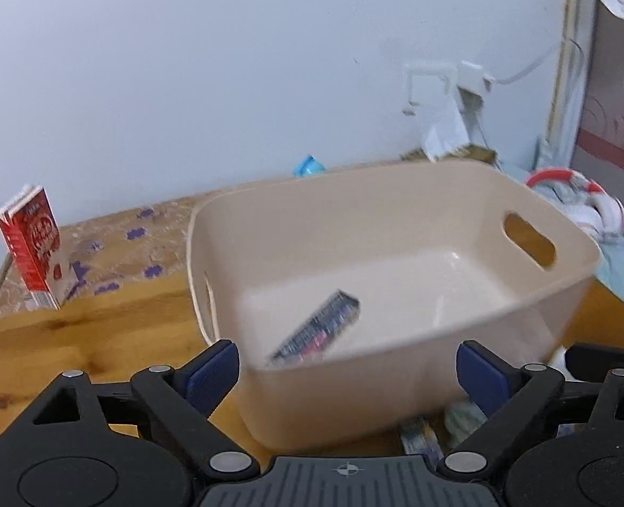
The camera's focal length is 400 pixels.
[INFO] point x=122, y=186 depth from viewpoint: 57.6 centimetres
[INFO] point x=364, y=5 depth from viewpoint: 52.8 centimetres
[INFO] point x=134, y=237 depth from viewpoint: 51.4 centimetres
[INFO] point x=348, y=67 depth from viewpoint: 58.1 centimetres
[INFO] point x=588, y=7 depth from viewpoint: 55.3 centimetres
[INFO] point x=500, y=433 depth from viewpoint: 6.5 centimetres
